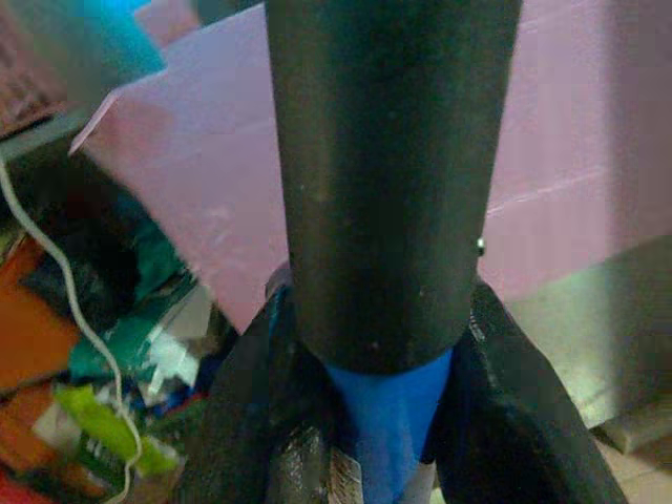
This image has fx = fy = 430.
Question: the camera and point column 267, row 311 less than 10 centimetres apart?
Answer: yes

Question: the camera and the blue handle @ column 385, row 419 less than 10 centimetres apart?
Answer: yes

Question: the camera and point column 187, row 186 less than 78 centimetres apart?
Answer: yes

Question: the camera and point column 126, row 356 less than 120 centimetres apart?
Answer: yes

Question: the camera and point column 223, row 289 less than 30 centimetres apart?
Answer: no

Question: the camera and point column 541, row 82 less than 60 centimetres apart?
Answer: yes

